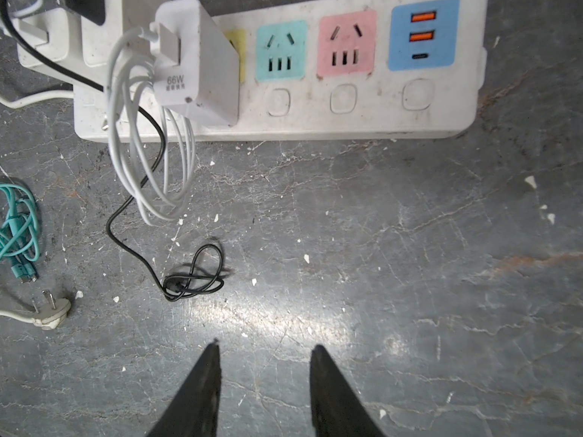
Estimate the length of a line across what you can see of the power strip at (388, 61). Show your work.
Physical size ≈ 14.5 cm
Opposite edges: (240, 64), (486, 60)
Apparent size = √((486 - 240)² + (64 - 60)²) = 246 px
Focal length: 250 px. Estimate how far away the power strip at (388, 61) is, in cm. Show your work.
Depth = focal length × physical size / apparent size = 250 × 14.5 / 246 = 14.7 cm
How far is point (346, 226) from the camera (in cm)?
19.4
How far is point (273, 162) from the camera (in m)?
0.205
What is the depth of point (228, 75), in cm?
15.9
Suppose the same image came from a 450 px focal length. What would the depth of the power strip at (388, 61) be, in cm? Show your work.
Depth = focal length × physical size / apparent size = 450 × 14.5 / 246 = 26.5 cm
